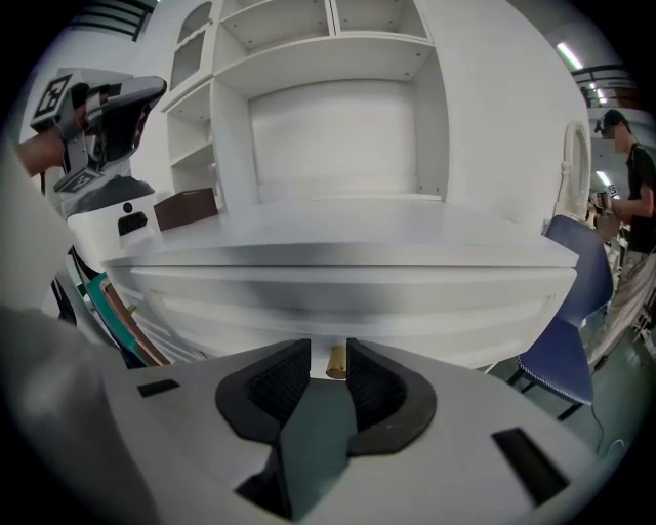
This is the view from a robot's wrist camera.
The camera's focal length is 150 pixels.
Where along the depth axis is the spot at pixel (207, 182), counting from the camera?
approx. 57.8 centimeters
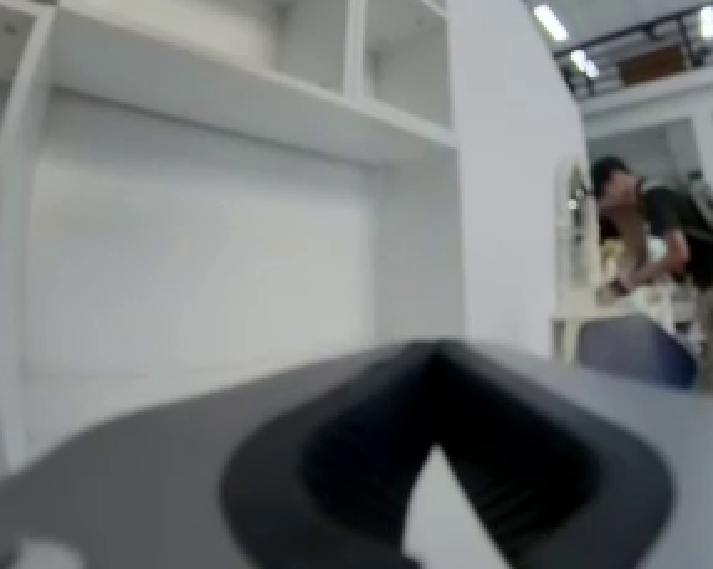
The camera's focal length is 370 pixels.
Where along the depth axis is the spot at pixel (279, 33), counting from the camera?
approx. 65.9 centimeters
